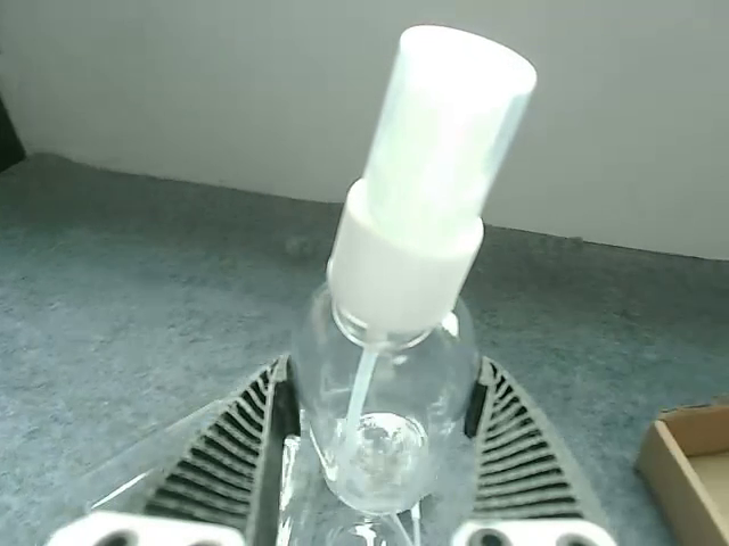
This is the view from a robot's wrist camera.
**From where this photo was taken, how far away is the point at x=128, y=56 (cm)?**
53.0 centimeters

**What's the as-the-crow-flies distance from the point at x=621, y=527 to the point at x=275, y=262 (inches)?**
13.0 inches

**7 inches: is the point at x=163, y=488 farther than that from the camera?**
Nope

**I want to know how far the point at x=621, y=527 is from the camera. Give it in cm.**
26.5 centimeters

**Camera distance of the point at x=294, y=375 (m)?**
0.116 meters

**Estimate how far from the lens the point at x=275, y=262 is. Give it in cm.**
46.8 centimeters

